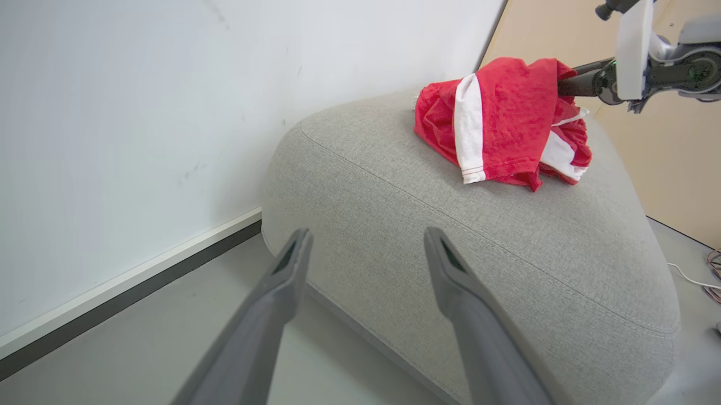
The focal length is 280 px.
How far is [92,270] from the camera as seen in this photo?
38.0cm

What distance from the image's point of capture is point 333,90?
620 mm

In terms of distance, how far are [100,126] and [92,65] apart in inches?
2.65

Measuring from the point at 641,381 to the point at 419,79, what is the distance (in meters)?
0.94

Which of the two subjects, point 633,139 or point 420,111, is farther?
point 633,139

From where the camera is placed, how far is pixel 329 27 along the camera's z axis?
1.680ft

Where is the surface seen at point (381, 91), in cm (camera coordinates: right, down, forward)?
(6.1, -35.2, 78.1)

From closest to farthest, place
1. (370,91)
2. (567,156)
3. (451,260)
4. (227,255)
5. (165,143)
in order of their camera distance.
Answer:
(451,260) → (567,156) → (165,143) → (227,255) → (370,91)

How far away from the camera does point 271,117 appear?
0.51 m

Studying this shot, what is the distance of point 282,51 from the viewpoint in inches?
17.99

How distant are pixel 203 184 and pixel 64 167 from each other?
0.18m

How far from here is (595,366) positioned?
252mm

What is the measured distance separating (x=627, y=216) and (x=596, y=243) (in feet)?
0.36

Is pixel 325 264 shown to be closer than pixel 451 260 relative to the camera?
No

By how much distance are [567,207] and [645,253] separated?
9.9cm

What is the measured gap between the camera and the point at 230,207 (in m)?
0.55

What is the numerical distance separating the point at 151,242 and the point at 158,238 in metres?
0.01

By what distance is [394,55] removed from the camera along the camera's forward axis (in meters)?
0.74

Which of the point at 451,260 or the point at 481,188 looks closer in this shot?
the point at 451,260

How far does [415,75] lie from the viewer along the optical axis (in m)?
0.90

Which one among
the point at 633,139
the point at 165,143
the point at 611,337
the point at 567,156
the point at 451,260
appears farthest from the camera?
the point at 633,139

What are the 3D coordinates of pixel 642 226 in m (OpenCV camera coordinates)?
(0.370, 0.016, 0.341)

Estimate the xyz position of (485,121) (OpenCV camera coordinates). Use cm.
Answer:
(14.2, -10.4, 30.6)
